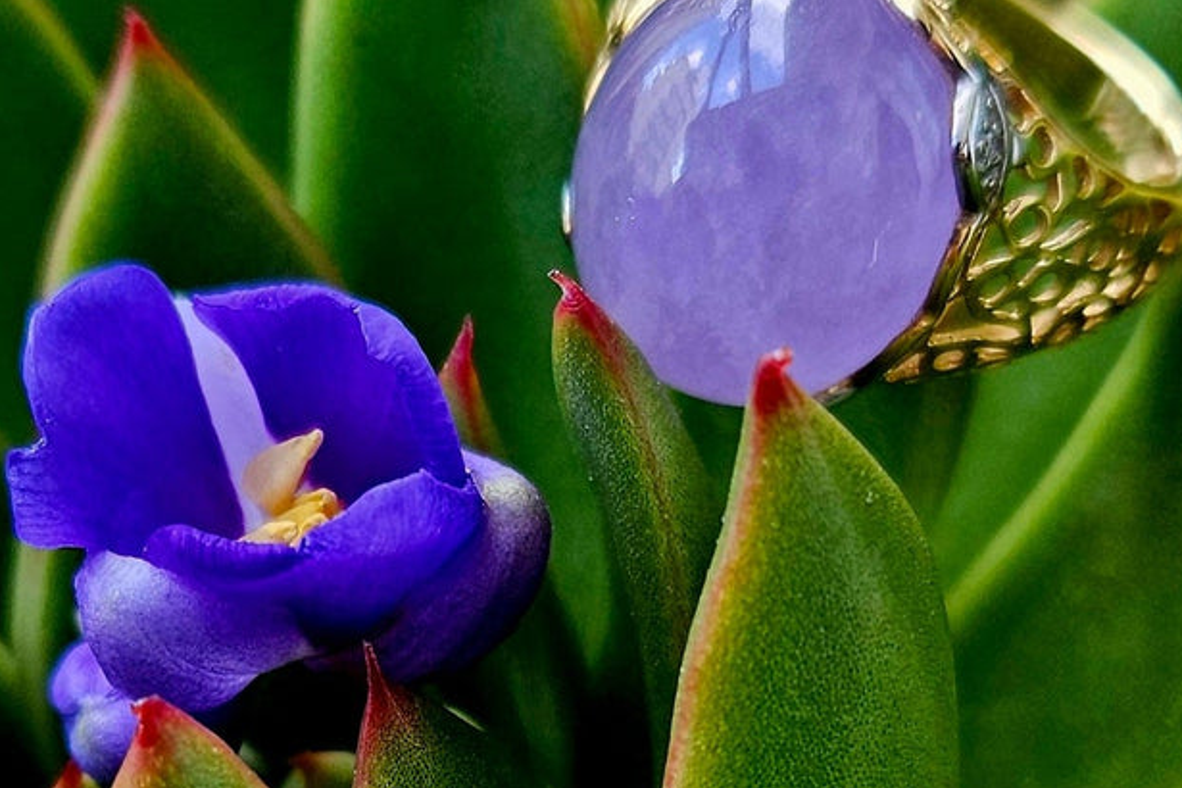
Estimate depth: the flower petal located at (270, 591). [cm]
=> 8.3cm.
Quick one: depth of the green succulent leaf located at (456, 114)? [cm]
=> 10.4cm.
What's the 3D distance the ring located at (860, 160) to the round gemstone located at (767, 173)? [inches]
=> 0.1in.
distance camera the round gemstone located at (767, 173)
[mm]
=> 93mm.
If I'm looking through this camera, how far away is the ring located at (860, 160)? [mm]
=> 93mm.
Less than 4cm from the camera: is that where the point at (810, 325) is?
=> Nope.
